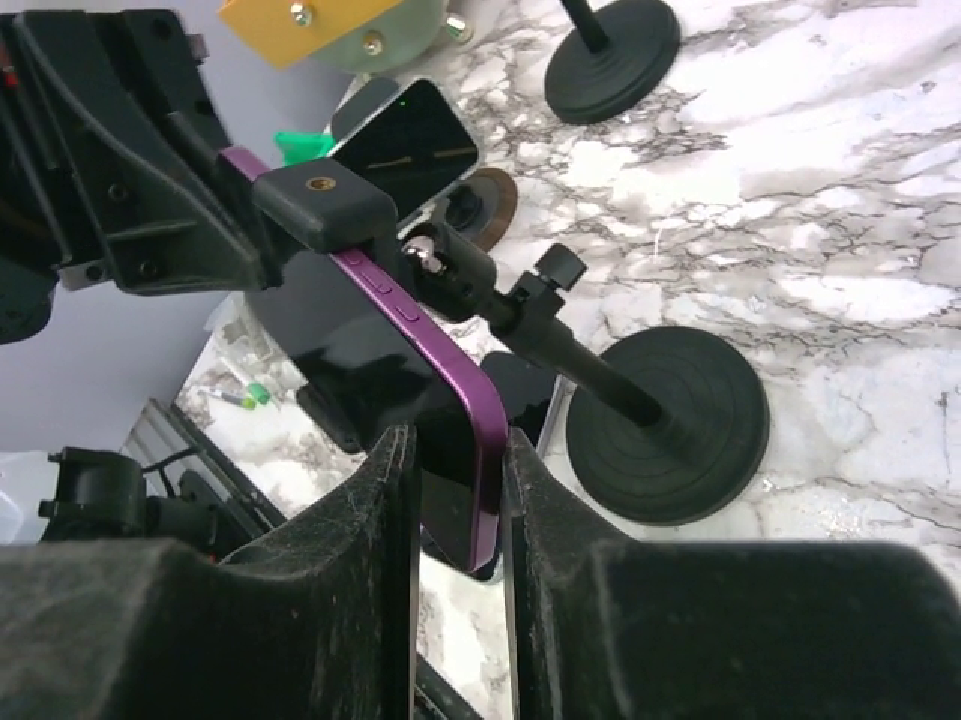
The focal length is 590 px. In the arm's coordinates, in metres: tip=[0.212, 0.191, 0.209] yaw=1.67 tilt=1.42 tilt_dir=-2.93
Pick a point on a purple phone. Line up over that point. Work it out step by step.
Purple phone: pixel (355, 333)
Where the gripper would land: (462, 441)
Offset right in the picture ≈ -0.021 m
Offset up in the picture ≈ 0.030 m
Picture right, in the arm's axes = (cos(yaw), sin(yaw)) = (cos(1.67), sin(1.67)) = (-0.099, 0.995)
Picture up, in the arm's axes = (-sin(yaw), cos(yaw)) = (-0.995, -0.099)
Move = offset right · picture right + offset up · picture up = -0.021 · (-0.099, 0.995) + 0.030 · (-0.995, -0.099) = (-0.028, -0.024) m
New position = tip + move = (0.212, 0.191) + (-0.028, -0.024) = (0.184, 0.167) m
Distance to move = √((-0.028)² + (-0.024)²) = 0.037 m
Lined up to begin with (within 0.02 m)? 0.037 ≥ 0.02, so no
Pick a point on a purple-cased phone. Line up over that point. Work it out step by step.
Purple-cased phone: pixel (469, 381)
Where the gripper would land: (462, 441)
Offset right in the picture ≈ 0.018 m
Offset up in the picture ≈ 0.002 m
Picture right, in the arm's axes = (cos(yaw), sin(yaw)) = (cos(1.67), sin(1.67)) = (-0.099, 0.995)
Picture up, in the arm's axes = (-sin(yaw), cos(yaw)) = (-0.995, -0.099)
Move = offset right · picture right + offset up · picture up = 0.018 · (-0.099, 0.995) + 0.002 · (-0.995, -0.099) = (-0.004, 0.018) m
New position = tip + move = (0.212, 0.191) + (-0.004, 0.018) = (0.208, 0.209) m
Distance to move = √((-0.004)² + 0.018²) = 0.018 m
Lined up to begin with (within 0.02 m)? 0.018 < 0.02, so yes
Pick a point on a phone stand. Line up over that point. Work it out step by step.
Phone stand: pixel (622, 45)
Where the gripper would land: (462, 441)
Offset right in the picture ≈ 0.018 m
Offset up in the picture ≈ 0.371 m
Picture right, in the arm's axes = (cos(yaw), sin(yaw)) = (cos(1.67), sin(1.67)) = (-0.099, 0.995)
Picture up, in the arm's axes = (-sin(yaw), cos(yaw)) = (-0.995, -0.099)
Move = offset right · picture right + offset up · picture up = 0.018 · (-0.099, 0.995) + 0.371 · (-0.995, -0.099) = (-0.371, -0.019) m
New position = tip + move = (0.212, 0.191) + (-0.371, -0.019) = (-0.159, 0.172) m
Distance to move = √((-0.371)² + (-0.019)²) = 0.371 m
Lined up to begin with (within 0.02 m)? 0.371 ≥ 0.02, so no
